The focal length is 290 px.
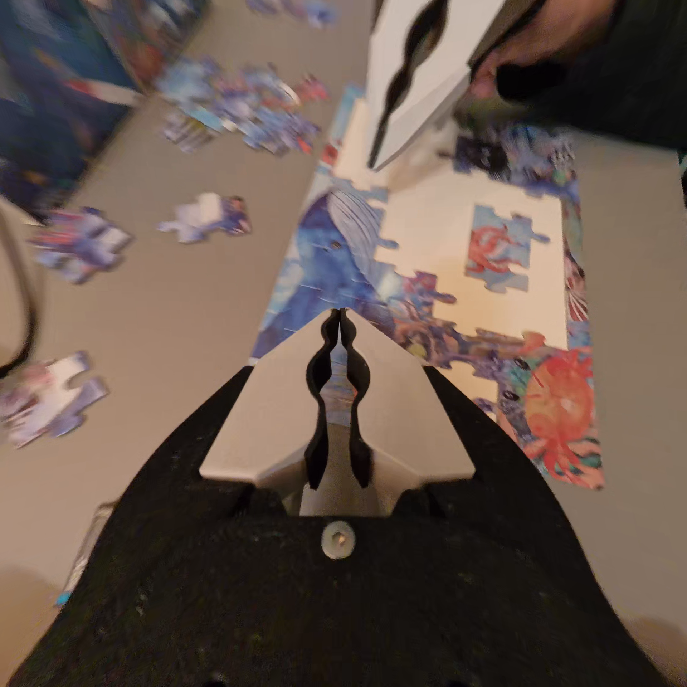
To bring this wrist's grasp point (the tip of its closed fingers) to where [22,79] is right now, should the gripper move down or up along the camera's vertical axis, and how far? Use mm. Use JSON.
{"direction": "up", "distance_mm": 146}

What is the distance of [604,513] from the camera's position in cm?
16.1

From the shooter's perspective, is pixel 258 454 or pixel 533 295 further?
pixel 533 295

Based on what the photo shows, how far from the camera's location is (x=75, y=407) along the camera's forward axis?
0.162 meters

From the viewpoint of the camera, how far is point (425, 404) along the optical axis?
82mm

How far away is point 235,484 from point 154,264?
189mm

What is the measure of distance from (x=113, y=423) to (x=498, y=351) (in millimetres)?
237

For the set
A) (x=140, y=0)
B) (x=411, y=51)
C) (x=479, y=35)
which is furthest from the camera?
(x=140, y=0)

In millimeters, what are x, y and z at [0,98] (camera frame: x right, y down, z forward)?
(-200, -143, 168)

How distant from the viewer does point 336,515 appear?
15.4 cm

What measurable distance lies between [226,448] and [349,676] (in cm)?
4.7

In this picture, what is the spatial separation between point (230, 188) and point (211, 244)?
0.174 feet

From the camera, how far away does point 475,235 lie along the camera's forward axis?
22.2cm

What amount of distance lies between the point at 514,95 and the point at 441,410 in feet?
1.064

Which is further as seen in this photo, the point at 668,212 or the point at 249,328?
the point at 668,212

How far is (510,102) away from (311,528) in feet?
1.276

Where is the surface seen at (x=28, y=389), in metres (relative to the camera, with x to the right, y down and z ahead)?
(-0.179, 0.026, 0.163)

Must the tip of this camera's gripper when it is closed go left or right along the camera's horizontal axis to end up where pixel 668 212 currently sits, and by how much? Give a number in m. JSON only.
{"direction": "right", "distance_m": 0.277}

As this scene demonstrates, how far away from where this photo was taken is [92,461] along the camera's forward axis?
0.505 ft

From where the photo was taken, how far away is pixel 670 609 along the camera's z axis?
14.7 cm

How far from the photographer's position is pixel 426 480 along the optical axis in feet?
0.209

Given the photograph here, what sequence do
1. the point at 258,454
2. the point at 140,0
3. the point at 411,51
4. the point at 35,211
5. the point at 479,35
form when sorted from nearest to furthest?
the point at 258,454 < the point at 479,35 < the point at 411,51 < the point at 35,211 < the point at 140,0

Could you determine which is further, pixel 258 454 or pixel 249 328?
pixel 249 328

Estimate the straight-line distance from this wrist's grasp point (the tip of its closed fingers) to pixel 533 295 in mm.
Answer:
149

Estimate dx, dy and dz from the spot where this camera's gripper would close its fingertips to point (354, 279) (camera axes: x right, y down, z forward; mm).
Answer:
(8, -31, 50)

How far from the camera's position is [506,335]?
19.6 centimetres

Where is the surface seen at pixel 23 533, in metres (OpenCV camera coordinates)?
(-0.157, 0.093, 0.141)
